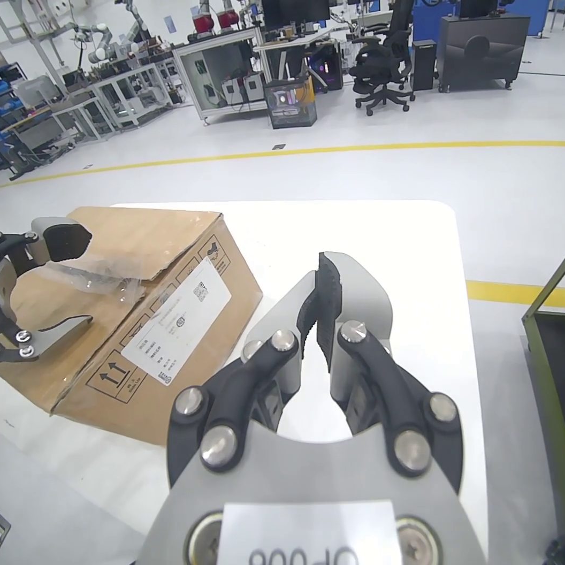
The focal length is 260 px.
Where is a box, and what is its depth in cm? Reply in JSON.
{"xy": [182, 258], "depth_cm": 27.0}
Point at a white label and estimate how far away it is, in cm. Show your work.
Pixel: (161, 348)
Edges: (143, 369), (222, 280)
Span in pixels = √((222 − 143)² + (369 − 280)²) = 119 px
Real span ≈ 12.6 cm
Depth = focal length × real span / span in pixels = 260 × 12.6 / 119 = 27.5 cm
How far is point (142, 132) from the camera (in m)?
3.591
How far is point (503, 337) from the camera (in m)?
0.906
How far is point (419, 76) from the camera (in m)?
2.727
